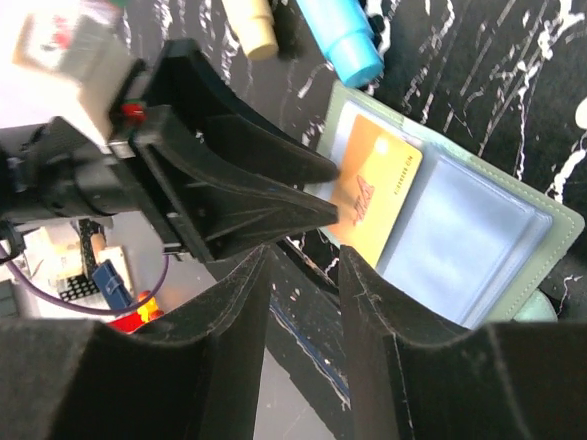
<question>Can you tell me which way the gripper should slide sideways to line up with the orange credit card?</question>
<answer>Right</answer>
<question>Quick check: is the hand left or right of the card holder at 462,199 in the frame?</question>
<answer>Left</answer>
